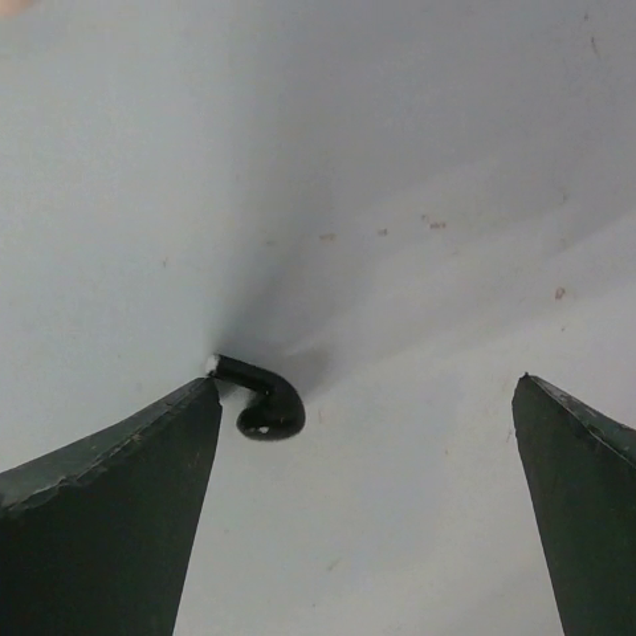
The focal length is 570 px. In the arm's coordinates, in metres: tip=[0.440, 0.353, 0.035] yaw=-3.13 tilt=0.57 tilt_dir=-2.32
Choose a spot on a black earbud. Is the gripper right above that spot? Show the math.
Black earbud: pixel (273, 416)
Spot straight below the gripper: (341, 355)
Offset right in the image: about -0.021 m
Offset up in the image: about -0.014 m
Image right, in the arm's axes = (cos(yaw), sin(yaw)) = (cos(-3.13), sin(-3.13)) = (-1.000, -0.012)
Image up, in the arm's axes = (-sin(yaw), cos(yaw)) = (0.012, -1.000)
Move = offset right * image right + offset up * image up = -0.021 * (-1.000, -0.012) + (-0.014) * (0.012, -1.000) = (0.021, 0.014) m
Goal = tip + move = (0.440, 0.353) + (0.021, 0.014) = (0.461, 0.367) m
Distance to move = sqrt(0.021^2 + 0.014^2) = 0.025 m
Lined up (within 0.02 m)? 0.025 >= 0.02, so no
